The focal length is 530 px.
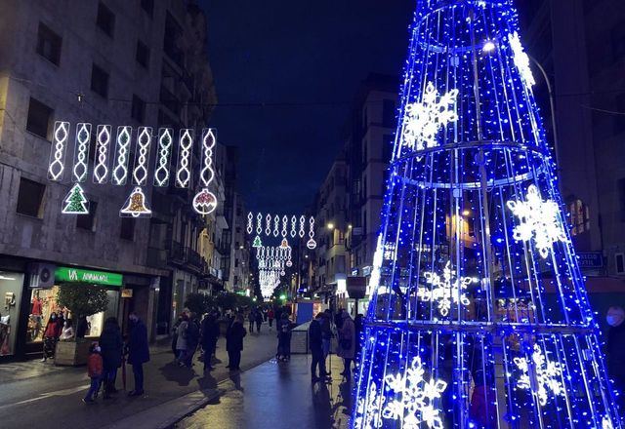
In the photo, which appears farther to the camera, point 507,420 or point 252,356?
point 252,356

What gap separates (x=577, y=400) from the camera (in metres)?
5.69

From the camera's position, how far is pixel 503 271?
22.5ft

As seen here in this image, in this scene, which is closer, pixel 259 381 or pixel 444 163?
pixel 444 163

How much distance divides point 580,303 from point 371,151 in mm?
36032

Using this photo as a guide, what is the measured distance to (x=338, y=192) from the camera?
58.4 meters

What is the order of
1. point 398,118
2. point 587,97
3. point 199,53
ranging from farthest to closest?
point 199,53 → point 587,97 → point 398,118

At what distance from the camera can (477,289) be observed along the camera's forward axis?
941cm

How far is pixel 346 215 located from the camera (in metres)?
54.7

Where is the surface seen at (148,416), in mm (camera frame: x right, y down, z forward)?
(-2948, 3653, 9523)

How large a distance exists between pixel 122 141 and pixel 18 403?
10599mm

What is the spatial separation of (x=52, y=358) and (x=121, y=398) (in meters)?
10.2

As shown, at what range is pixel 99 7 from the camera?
23.5m

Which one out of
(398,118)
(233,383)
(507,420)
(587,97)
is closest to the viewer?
(507,420)

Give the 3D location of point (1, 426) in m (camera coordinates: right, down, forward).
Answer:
(-5.24, 3.58, 8.90)

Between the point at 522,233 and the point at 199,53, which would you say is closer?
the point at 522,233

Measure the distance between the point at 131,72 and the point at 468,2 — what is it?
876 inches

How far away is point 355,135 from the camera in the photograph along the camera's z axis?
47312 mm

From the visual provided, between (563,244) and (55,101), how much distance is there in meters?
19.2

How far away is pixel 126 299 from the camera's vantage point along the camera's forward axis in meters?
27.8

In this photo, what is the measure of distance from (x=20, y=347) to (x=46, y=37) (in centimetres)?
1146

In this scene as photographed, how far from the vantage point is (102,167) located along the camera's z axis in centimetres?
2225

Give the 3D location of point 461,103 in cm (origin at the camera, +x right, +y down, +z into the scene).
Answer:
(187, -139, 664)
